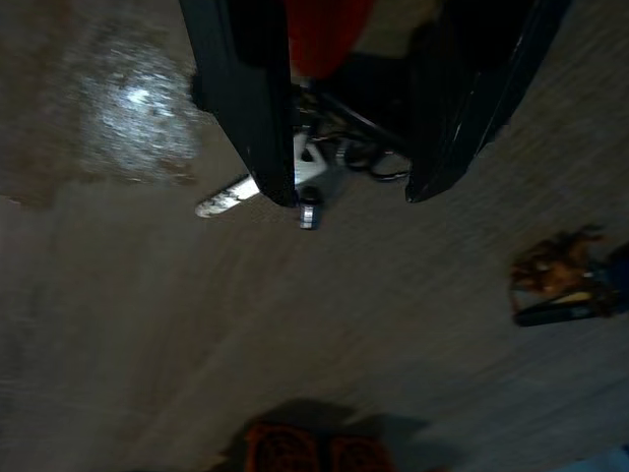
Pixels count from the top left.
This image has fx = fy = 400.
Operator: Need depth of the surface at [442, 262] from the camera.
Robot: Approx. 19.0 cm
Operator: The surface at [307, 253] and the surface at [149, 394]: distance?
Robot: Approx. 16.3 cm
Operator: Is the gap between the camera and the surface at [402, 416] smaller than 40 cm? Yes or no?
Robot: Yes
